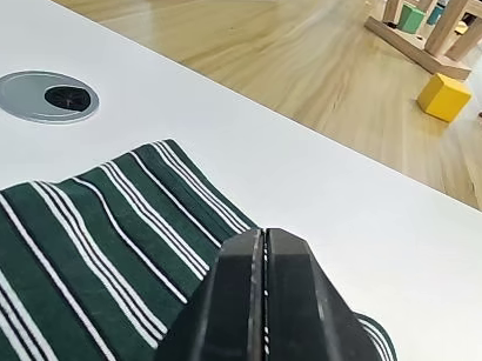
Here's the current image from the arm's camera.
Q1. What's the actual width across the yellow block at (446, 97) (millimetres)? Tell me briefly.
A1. In reality, the yellow block at (446, 97) is 59 millimetres wide.

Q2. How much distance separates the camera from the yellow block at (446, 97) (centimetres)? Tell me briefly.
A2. The yellow block at (446, 97) sits 51 centimetres from the camera.

